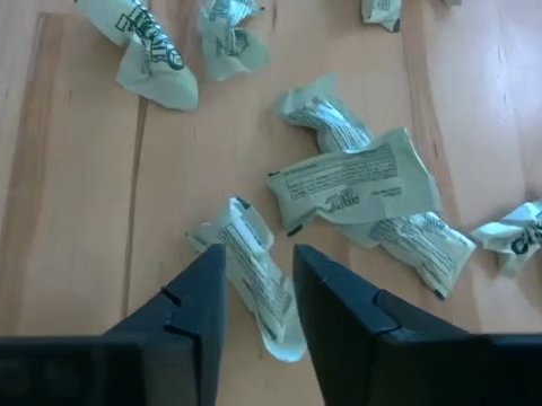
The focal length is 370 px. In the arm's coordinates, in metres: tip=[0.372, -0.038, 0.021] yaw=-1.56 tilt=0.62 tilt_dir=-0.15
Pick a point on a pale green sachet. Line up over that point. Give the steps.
Pale green sachet: at (156, 74)
Where the gripper would land: (256, 268)
Gap right in the picture ≈ -0.038 m
Gap up in the picture ≈ 0.072 m
Picture right, in the arm's axes = (cos(yaw), sin(yaw)) = (cos(-1.56), sin(-1.56)) = (0.011, -1.000)
Picture up, in the arm's axes = (-sin(yaw), cos(yaw)) = (1.000, 0.011)
Move = gap right · picture right + gap up · picture up = -0.038 · (0.011, -1.000) + 0.072 · (1.000, 0.011) = (0.072, 0.039) m
Target = tip + move = (0.372, -0.038) + (0.072, 0.039) = (0.444, 0.001) m
Length of the move = √(0.072² + 0.039²) = 0.082 m
Lined up to begin with (within 0.02 m)? 0.082 ≥ 0.02, so no
